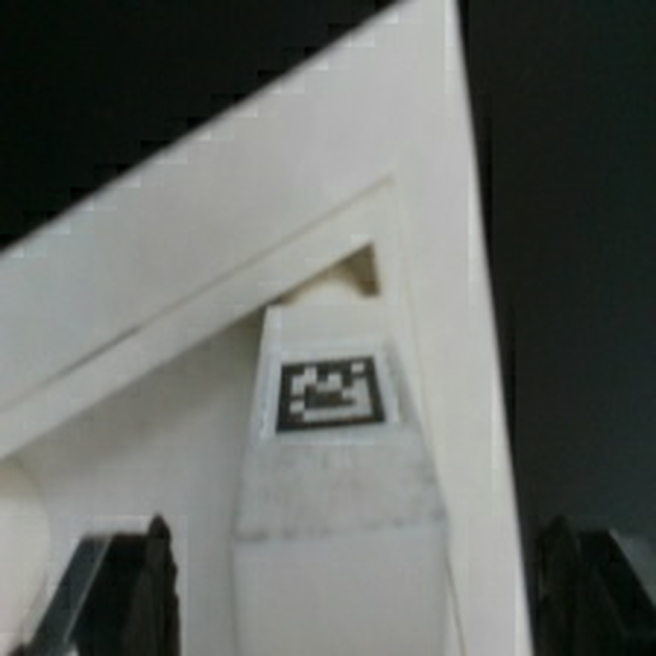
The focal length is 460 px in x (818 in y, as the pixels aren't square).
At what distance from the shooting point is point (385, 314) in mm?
113

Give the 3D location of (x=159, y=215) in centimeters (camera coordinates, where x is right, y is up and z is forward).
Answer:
(-4.3, 1.5, 11.6)

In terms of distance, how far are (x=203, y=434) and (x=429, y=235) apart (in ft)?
0.276

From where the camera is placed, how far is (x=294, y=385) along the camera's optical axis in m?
0.092

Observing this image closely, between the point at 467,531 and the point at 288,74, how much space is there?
0.092 m

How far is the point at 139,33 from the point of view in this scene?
0.134 m

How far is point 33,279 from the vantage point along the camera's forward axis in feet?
0.384

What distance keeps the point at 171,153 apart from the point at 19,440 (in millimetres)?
61

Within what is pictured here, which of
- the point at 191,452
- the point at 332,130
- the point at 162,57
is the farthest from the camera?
the point at 191,452

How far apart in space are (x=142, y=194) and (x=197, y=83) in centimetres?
3.2

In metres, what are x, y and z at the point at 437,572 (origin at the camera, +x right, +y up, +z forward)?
(0.014, -0.019, 0.064)

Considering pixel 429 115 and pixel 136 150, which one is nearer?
pixel 429 115

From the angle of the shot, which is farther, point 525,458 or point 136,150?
point 525,458

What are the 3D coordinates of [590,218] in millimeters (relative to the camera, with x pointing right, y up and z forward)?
(83, 19, 150)

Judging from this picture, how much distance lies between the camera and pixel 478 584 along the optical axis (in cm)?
13.9

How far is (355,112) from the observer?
114mm

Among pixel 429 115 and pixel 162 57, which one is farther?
pixel 162 57

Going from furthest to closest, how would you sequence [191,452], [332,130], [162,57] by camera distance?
1. [191,452]
2. [162,57]
3. [332,130]

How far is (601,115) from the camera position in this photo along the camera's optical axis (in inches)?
5.67

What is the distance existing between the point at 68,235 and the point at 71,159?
3.1 centimetres

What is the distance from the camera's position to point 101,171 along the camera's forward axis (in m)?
0.140

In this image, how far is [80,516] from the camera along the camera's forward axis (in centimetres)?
15.8

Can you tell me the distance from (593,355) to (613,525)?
0.040 metres
